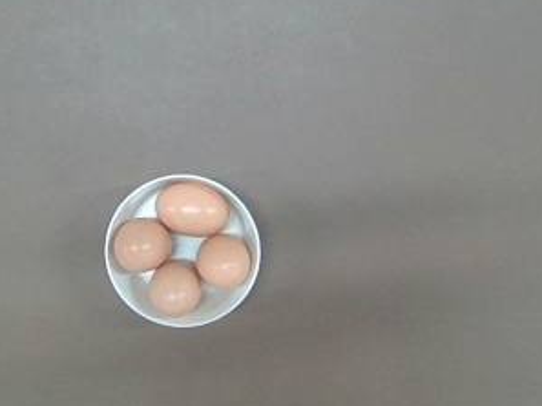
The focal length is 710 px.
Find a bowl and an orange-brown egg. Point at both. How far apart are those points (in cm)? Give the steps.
Bowl: at (216, 302), depth ~ 55.8 cm
Orange-brown egg: at (190, 209), depth ~ 54.2 cm
Gap across the image ~ 7.6 cm
Depth gap = 55.8 - 54.2 = 1.6 cm
Distance = sqrt(gap across the image**2 + depth gap**2) = sqrt(7.6**2 + 1.6**2) = 7.8 cm
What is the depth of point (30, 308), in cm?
59.4
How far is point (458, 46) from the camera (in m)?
0.561
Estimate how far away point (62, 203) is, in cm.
58.1
